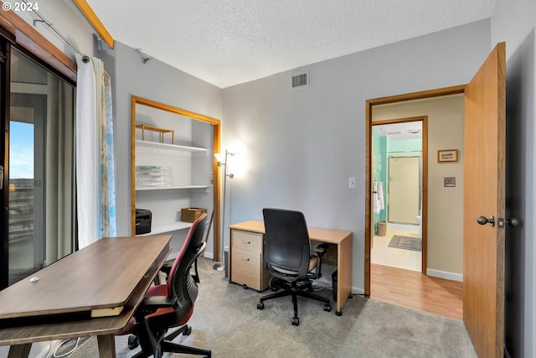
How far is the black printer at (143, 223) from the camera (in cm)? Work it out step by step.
Edge pixels: (143, 208), (143, 234)
Physical span ≈ 32.6 cm
Span in pixels = 234 - 208 = 26 px
Focal length ≈ 240 px
Distance = focal length * physical span / span in pixels = 240 * 32.6 / 26 = 300.9 cm
